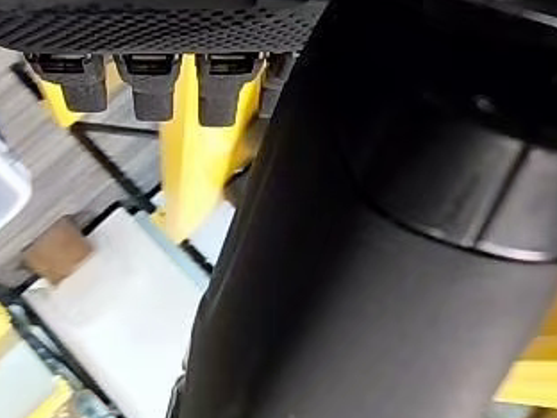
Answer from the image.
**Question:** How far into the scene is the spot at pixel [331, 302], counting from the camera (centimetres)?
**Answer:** 5.8 centimetres

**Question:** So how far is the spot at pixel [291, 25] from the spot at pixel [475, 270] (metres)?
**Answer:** 0.052 metres

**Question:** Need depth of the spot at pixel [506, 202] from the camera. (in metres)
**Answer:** 0.051 metres

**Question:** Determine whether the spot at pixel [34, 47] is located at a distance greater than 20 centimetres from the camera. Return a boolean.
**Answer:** false

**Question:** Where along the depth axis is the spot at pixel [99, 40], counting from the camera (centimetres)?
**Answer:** 9.1 centimetres

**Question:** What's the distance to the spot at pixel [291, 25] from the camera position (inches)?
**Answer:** 3.5 inches

